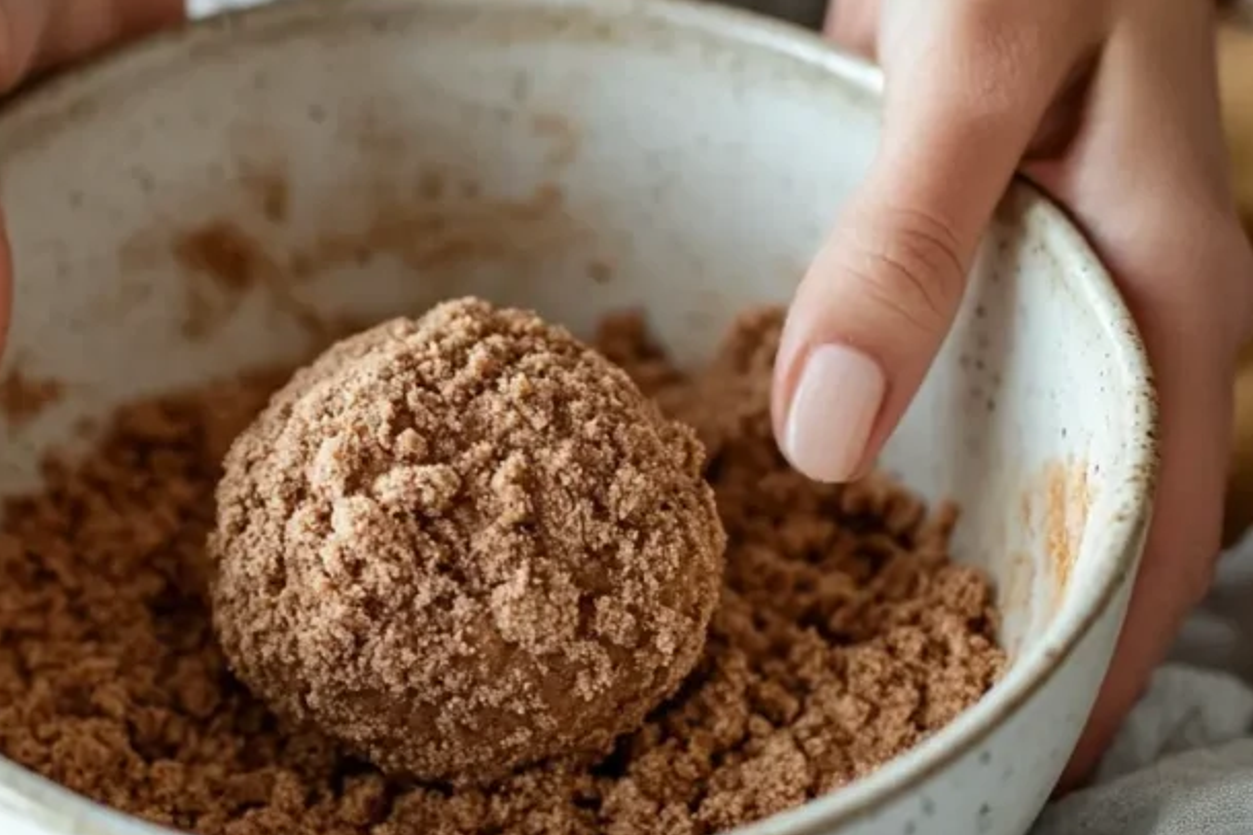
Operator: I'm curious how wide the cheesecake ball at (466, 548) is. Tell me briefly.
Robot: About 76mm across.
